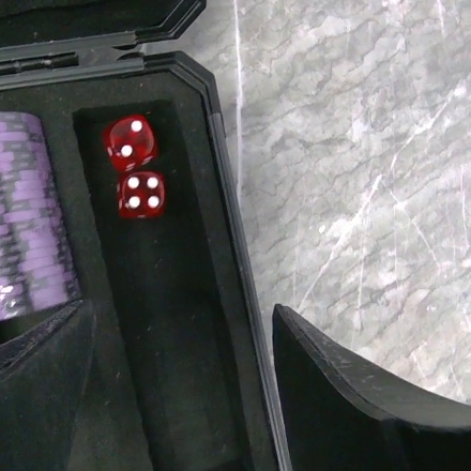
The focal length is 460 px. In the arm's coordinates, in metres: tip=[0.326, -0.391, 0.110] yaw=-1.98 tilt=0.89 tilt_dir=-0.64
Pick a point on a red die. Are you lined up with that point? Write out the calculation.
Red die: pixel (140, 187)
Where the gripper would land if lowered straight down: (154, 295)
Gap right in the image ≈ -0.009 m
Gap up in the image ≈ 0.045 m
Image right, in the arm's axes = (cos(yaw), sin(yaw)) = (cos(-1.98), sin(-1.98)) = (-0.398, -0.917)
Image up, in the arm's axes = (-sin(yaw), cos(yaw)) = (0.917, -0.398)
Move = gap right * image right + gap up * image up = -0.009 * (-0.398, -0.917) + 0.045 * (0.917, -0.398) = (0.045, -0.010) m
Target = tip + move = (0.326, -0.391) + (0.045, -0.010) = (0.371, -0.401) m
Length of the move = sqrt(0.045^2 + (-0.010)^2) = 0.046 m
Lined up (within 0.02 m)? 0.046 >= 0.02, so no
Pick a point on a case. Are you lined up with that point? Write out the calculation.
Case: pixel (178, 444)
Where the gripper would land if lowered straight down: (154, 295)
Gap right in the image ≈ 0.011 m
Gap up in the image ≈ -0.067 m
Image right, in the arm's axes = (cos(yaw), sin(yaw)) = (cos(-1.98), sin(-1.98)) = (-0.398, -0.917)
Image up, in the arm's axes = (-sin(yaw), cos(yaw)) = (0.917, -0.398)
Move = gap right * image right + gap up * image up = 0.011 * (-0.398, -0.917) + (-0.067) * (0.917, -0.398) = (-0.066, 0.017) m
Target = tip + move = (0.326, -0.391) + (-0.066, 0.017) = (0.260, -0.374) m
Length of the move = sqrt((-0.066)^2 + 0.017^2) = 0.068 m
Lined up (within 0.02 m)? 0.068 >= 0.02, so no
